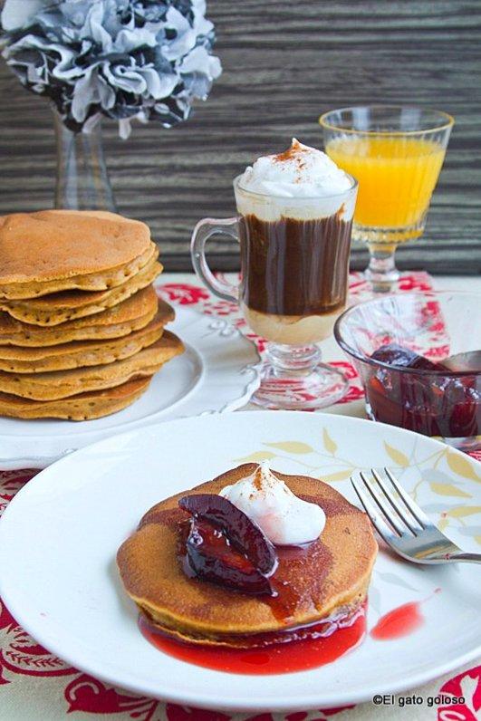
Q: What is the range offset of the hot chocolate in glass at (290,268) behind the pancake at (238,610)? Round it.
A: roughly 24 centimetres
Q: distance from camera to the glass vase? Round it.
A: roughly 98 centimetres
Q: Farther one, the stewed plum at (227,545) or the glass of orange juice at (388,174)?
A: the glass of orange juice
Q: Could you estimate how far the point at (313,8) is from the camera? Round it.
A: roughly 104 centimetres
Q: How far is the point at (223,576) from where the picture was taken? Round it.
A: roughly 64 centimetres
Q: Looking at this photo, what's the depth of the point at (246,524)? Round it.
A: roughly 65 centimetres
